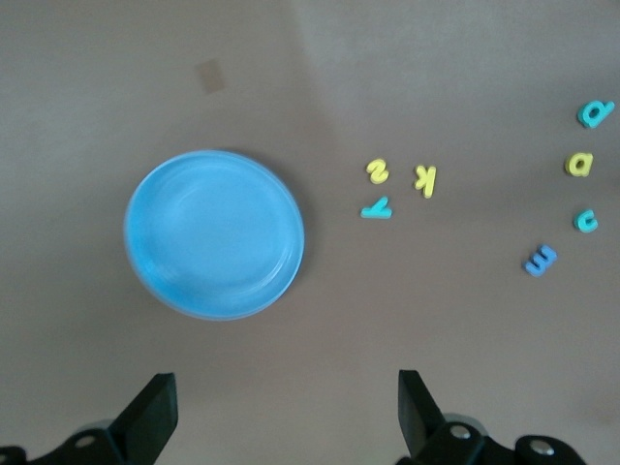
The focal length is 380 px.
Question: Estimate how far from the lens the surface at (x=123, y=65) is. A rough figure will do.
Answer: 38 cm

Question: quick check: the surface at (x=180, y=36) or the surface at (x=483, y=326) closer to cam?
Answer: the surface at (x=180, y=36)

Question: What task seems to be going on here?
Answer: Sorting or picking up small items

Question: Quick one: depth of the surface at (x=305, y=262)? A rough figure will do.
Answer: 46 cm

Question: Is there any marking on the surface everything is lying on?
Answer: Yes, the grey surface has a small, faint brownish rectangular patch near the top left.

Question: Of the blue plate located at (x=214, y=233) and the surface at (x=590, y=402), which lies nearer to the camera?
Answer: the blue plate located at (x=214, y=233)

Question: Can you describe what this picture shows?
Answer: A top-down view of a grey surface with a round blue plate and several small colourful letter shapes, with black gripper parts at the bottom edge.

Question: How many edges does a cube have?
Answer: A cube has twelve edges.

